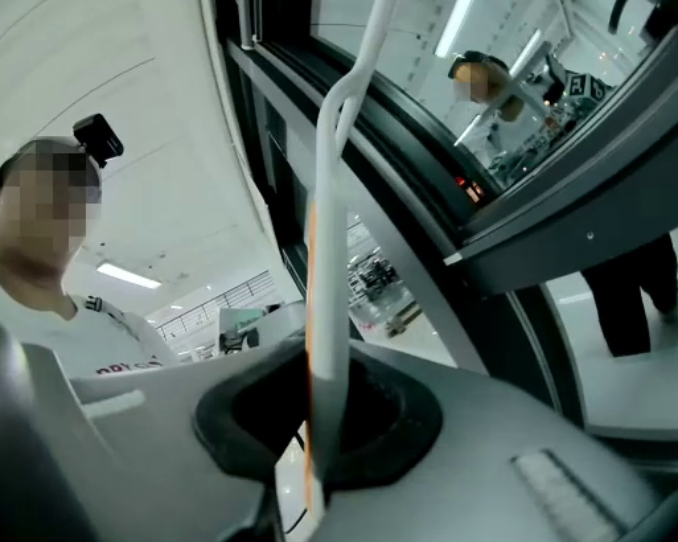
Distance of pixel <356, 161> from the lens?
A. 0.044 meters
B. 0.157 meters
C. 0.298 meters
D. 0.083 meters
C
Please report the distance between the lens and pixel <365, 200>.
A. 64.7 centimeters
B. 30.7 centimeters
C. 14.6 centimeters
B
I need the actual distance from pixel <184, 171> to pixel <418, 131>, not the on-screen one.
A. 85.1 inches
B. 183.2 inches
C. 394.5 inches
A
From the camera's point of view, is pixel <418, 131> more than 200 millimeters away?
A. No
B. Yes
B
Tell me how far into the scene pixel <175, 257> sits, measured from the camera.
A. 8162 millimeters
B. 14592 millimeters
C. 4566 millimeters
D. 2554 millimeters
D
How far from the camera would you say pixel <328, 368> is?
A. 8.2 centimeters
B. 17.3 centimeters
A
